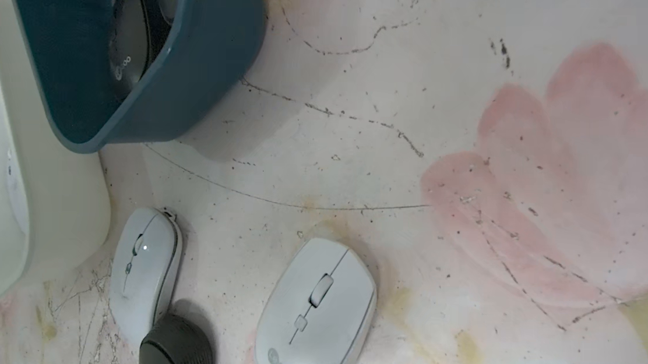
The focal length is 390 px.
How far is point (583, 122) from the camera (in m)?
0.164
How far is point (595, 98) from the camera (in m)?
0.161
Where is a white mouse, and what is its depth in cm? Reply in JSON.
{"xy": [319, 311], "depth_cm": 21.0}
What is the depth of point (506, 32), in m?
0.177
